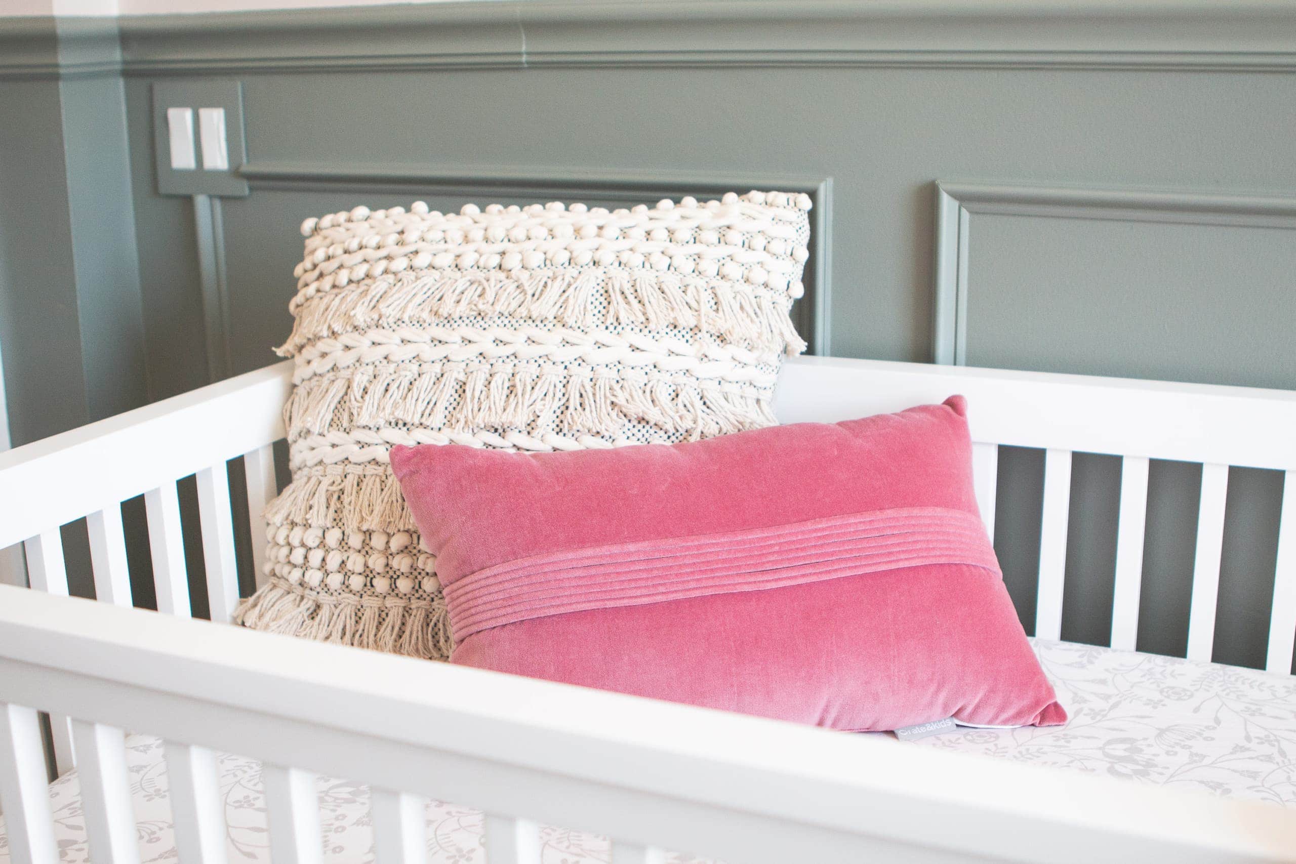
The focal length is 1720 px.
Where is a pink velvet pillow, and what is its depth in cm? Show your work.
Location: (739, 573)
Edge pixels: (422, 531), (1008, 604)
Size in pixels = √((1008 − 422)² + (604 − 531)²) = 591 px
Physical size ≈ 45.8 cm
Distance from the camera = focal length × physical size / size in pixels = 1720 × 45.8 / 591 = 133.3 cm
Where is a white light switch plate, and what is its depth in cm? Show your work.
Location: (198, 137)
Edge pixels: (192, 78), (206, 195)
Size in pixels = √((206 − 192)² + (195 − 78)²) = 118 px
Physical size ≈ 12.8 cm
Distance from the camera = focal length × physical size / size in pixels = 1720 × 12.8 / 118 = 186.6 cm
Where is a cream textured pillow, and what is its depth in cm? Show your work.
Location: (504, 371)
Edge pixels: (236, 615), (804, 196)
Size in pixels = √((804 − 236)² + (615 − 196)²) = 706 px
Physical size ≈ 61.2 cm
Distance from the camera = focal length × physical size / size in pixels = 1720 × 61.2 / 706 = 149.1 cm
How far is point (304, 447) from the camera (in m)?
1.544
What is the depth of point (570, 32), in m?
1.688
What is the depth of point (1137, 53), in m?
1.507
